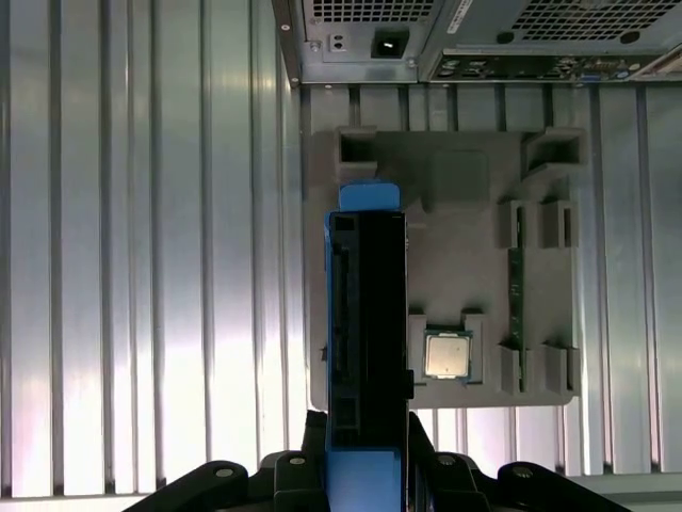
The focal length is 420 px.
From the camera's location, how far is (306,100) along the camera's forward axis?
1.104 feet

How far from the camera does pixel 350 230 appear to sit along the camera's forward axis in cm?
12.7

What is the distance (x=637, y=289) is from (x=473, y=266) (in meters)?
0.141

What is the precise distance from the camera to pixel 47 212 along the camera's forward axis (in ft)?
1.079

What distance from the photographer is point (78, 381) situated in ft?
1.077

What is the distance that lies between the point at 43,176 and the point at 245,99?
171 millimetres

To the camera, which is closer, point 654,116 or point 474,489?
point 474,489

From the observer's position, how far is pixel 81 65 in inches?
13.05

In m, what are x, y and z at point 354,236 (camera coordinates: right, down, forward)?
(0.004, -0.007, 0.127)

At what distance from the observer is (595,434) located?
1.115 ft

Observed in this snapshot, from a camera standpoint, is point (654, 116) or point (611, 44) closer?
point (611, 44)

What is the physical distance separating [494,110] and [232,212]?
227mm

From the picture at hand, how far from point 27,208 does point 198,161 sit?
140 millimetres

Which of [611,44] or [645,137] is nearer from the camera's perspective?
[611,44]

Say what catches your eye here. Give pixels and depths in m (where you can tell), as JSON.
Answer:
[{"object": "fixture", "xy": [469, 191]}, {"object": "disk", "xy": [368, 319], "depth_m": 0.125}]

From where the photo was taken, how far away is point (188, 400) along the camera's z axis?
1.085 ft

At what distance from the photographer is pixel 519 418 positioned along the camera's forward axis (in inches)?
13.30

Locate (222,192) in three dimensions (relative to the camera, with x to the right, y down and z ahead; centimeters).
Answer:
(-9.4, -5.4, 33.3)
